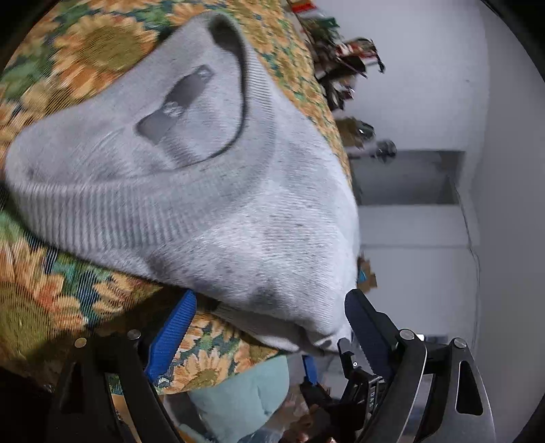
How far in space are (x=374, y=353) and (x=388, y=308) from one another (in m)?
3.30

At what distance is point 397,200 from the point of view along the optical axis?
11.521ft

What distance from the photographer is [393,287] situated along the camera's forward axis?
8.952 ft

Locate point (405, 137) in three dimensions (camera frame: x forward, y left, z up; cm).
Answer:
(223.4, -188.6, 133.7)

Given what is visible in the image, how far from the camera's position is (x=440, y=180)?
8.809 feet

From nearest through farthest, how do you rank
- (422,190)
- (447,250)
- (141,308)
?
(141,308)
(447,250)
(422,190)

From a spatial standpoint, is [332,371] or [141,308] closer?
[141,308]

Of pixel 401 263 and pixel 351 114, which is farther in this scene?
pixel 401 263

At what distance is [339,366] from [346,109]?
3.67 meters

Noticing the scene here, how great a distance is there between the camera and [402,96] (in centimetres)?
172.2

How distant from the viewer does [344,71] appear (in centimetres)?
128.7

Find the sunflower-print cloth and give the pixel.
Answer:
[41, 290]

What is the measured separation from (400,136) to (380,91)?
0.75 metres

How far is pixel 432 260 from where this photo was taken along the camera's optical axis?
252.2 centimetres

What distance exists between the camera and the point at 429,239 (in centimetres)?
265.4

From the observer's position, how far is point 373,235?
10.319ft

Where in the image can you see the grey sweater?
(190,191)

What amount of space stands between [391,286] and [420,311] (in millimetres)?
651

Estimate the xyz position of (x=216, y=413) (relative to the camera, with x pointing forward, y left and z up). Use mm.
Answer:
(603, 209, -719)
